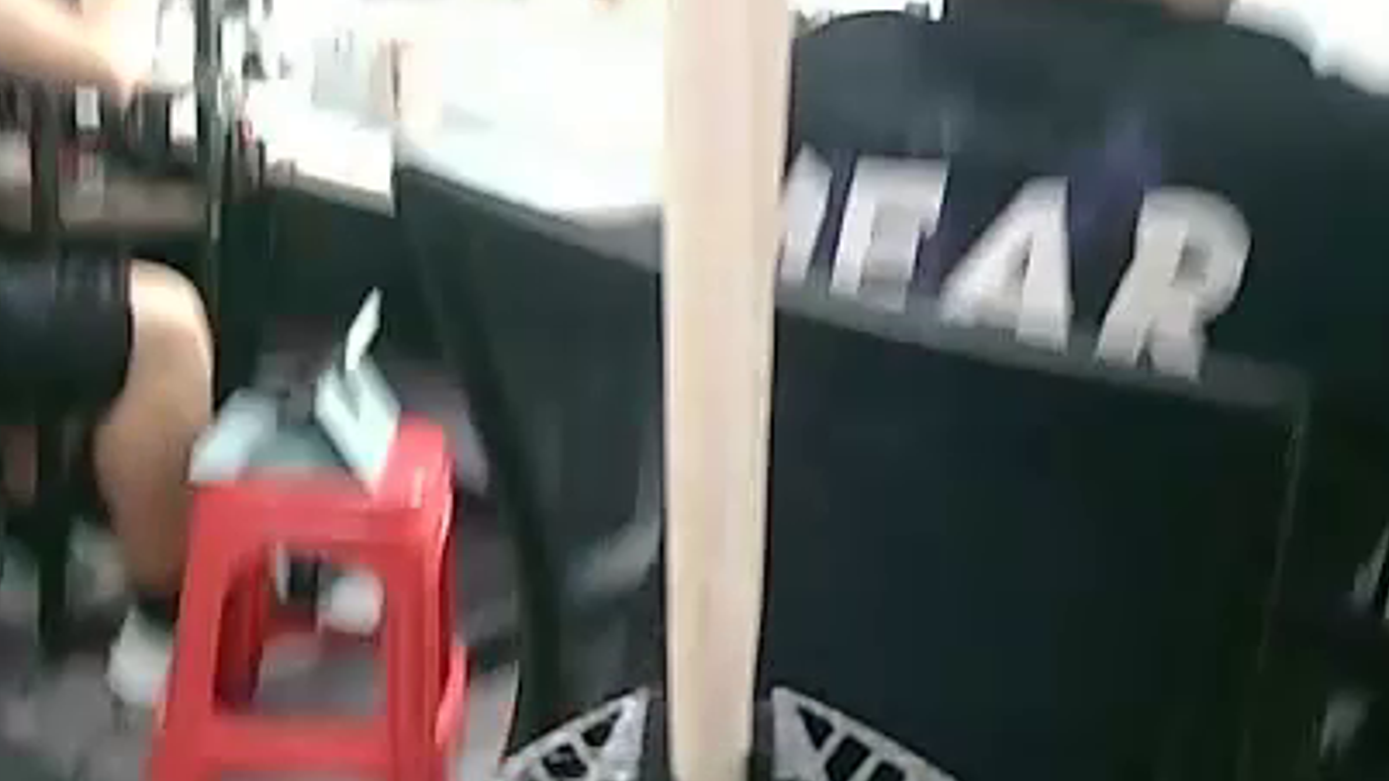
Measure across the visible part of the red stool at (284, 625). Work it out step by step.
Actual size ≈ 27.1 cm
Edges: (181, 625), (450, 625)
Size in the image = 450 - 181 = 269 px
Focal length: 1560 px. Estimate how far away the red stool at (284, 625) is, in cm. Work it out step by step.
Distance from the camera = focal length * actual size / size in the image = 1560 * 27.1 / 269 = 157.2 cm
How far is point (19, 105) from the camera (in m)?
1.739
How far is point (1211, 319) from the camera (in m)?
0.658
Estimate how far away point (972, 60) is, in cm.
69.3
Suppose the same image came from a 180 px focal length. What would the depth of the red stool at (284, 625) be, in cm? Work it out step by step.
Distance from the camera = focal length * actual size / size in the image = 180 * 27.1 / 269 = 18.1 cm
